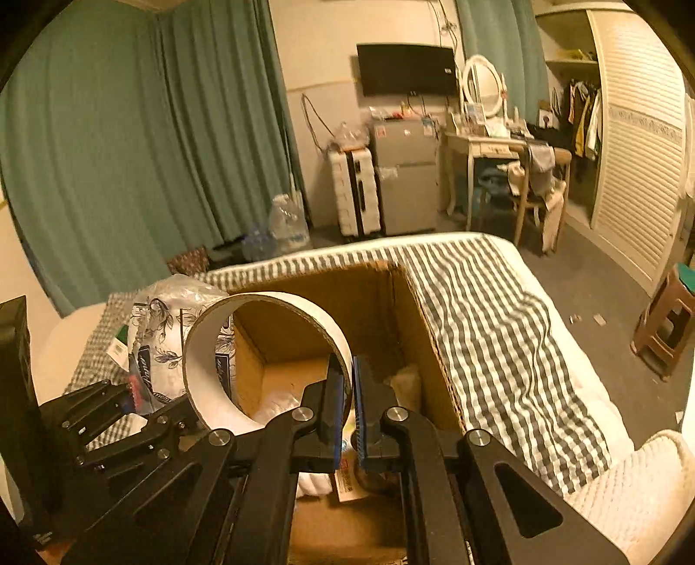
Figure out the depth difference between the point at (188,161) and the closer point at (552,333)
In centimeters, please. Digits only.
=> 138.5
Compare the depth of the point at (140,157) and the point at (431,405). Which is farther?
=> point at (140,157)
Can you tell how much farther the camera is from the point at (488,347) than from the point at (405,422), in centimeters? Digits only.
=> 26.6
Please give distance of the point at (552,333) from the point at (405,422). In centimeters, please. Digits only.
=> 39.8
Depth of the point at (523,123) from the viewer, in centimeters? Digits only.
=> 148.4
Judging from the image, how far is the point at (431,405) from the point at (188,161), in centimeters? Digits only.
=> 232.6
